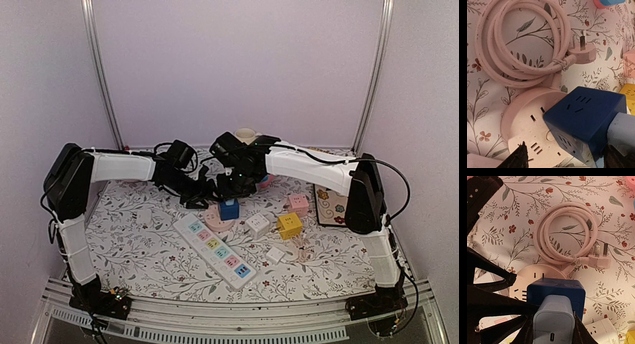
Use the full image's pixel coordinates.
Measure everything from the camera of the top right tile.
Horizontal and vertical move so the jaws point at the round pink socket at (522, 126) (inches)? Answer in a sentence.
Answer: Before approaching the round pink socket at (522, 126), the arm must first move 1.6 inches to the left and 0.3 inches up.
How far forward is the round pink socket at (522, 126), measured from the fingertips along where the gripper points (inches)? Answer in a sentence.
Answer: Measured along the approach axis, the fingertips are short of the round pink socket at (522, 126) by 0.8 inches.
